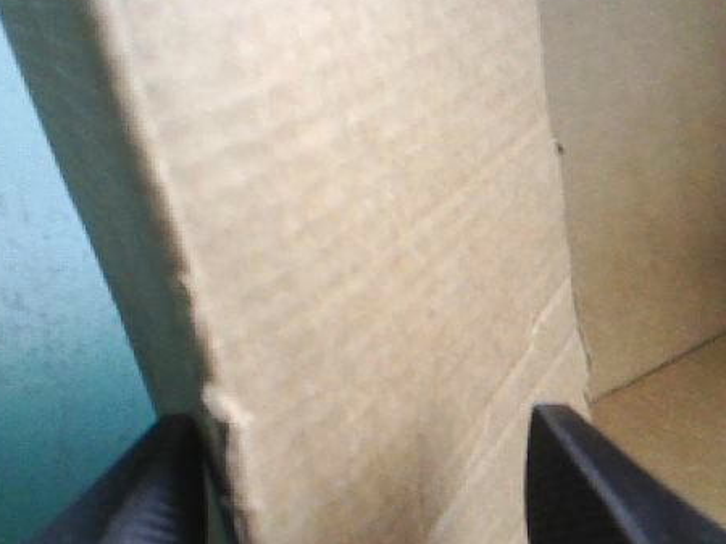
Question: How far is it from pixel x=8, y=399 over to pixel x=360, y=299? (in meters)
Answer: 0.256m

Question: Which has the larger distance to the camera, pixel x=8, y=399 or pixel x=360, y=299?
Answer: pixel x=8, y=399

Question: Could you estimate how far pixel x=394, y=294 is from the camera? (in meters)
Answer: 0.128m

Question: Please tell me the depth of pixel x=307, y=68 as seen from the camera. (in meters)
Answer: 0.108m

Question: Estimate how far pixel x=110, y=410 lies from pixel x=73, y=309 in the physical scene. (in meters)
Answer: 0.049m

Question: pixel x=512, y=522 or pixel x=110, y=410 nearer to camera
Answer: pixel x=512, y=522

Question: Measure pixel x=307, y=68 to pixel x=512, y=522, straight line. (in meters)
Answer: 0.107m

Question: I want to know how far pixel x=73, y=309 is from the camera. (in meters)
Answer: 0.357m

